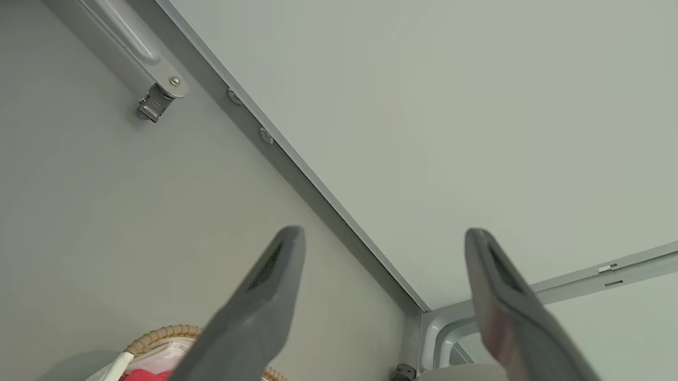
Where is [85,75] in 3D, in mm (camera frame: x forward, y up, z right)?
(586, 160, -350)

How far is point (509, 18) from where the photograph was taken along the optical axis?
55.0 cm

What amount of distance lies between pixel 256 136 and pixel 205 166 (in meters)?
0.162

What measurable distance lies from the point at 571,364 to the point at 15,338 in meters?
0.512

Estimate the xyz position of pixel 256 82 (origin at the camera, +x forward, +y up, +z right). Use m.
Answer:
(0.702, 0.182, -0.136)

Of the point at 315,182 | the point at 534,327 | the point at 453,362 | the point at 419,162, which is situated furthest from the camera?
the point at 453,362

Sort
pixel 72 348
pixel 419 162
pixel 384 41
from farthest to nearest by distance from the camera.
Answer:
pixel 419 162 > pixel 384 41 > pixel 72 348

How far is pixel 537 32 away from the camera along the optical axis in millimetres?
549

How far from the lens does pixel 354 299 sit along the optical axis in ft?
2.807

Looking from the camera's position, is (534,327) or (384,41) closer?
(534,327)

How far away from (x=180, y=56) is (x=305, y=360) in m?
0.577

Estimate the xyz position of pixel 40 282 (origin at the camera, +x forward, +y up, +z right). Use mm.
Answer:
(442, -100, -321)

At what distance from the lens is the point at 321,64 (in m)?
0.656

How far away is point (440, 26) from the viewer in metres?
0.579

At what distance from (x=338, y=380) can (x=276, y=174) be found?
41.7 cm

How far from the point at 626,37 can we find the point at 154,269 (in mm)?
715

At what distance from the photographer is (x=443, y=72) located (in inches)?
24.25

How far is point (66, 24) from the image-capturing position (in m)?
0.594

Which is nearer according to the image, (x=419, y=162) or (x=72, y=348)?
(x=72, y=348)

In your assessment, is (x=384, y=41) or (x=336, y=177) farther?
(x=336, y=177)

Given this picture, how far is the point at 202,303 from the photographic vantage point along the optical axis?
0.576 m

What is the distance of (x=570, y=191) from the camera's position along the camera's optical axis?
678 mm

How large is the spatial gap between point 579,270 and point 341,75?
0.616 metres
